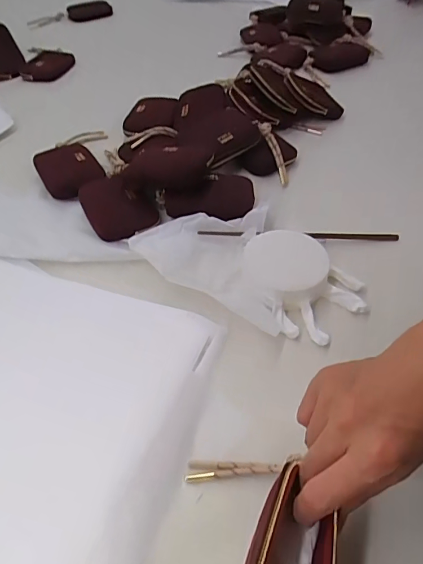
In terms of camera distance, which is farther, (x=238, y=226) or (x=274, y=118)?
(x=274, y=118)

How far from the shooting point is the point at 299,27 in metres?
0.953

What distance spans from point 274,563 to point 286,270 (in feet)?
0.862

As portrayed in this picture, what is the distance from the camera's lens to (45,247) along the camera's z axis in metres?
0.511

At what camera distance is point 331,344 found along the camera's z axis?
1.359ft

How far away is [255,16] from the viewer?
3.448ft

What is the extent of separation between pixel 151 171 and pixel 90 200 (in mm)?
90

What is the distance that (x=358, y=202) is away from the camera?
3.001 ft

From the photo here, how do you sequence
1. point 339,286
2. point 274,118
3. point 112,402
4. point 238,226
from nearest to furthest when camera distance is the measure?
point 112,402, point 339,286, point 238,226, point 274,118

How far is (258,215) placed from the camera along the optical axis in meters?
0.493

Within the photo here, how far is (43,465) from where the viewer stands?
384mm

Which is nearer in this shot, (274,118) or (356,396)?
(356,396)

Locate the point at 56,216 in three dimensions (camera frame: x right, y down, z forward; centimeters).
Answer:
(-20.7, -8.7, 55.3)

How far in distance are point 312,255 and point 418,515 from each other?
25.6 cm

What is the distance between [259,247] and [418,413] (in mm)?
268

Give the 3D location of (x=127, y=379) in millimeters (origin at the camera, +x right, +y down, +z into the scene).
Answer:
(-85, 99, 419)

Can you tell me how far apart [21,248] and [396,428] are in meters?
0.455

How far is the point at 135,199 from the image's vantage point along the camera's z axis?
0.550 m

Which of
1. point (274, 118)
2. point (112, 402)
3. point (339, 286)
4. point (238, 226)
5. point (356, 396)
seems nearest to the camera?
point (356, 396)

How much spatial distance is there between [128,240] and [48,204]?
0.153 metres

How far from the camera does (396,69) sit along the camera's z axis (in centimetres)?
86.1

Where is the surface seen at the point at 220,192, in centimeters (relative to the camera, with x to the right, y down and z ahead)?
(1.2, -11.9, 54.6)
